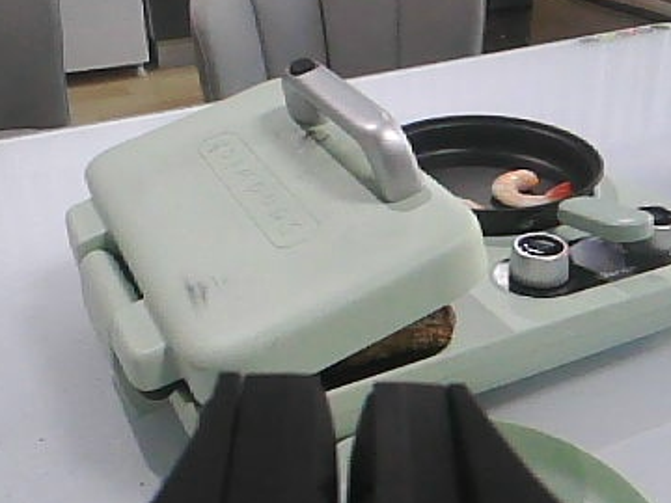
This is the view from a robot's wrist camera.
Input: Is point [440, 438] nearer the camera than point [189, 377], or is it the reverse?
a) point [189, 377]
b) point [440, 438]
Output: b) point [440, 438]
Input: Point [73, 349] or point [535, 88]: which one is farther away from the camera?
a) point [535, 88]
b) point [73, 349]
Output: a) point [535, 88]
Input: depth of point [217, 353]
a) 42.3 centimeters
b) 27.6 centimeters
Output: a) 42.3 centimeters
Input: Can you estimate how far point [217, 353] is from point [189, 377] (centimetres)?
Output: 2.3 centimeters
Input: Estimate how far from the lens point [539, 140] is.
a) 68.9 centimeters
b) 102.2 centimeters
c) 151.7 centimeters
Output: a) 68.9 centimeters
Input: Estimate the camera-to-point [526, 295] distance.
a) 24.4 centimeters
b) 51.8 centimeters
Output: b) 51.8 centimeters
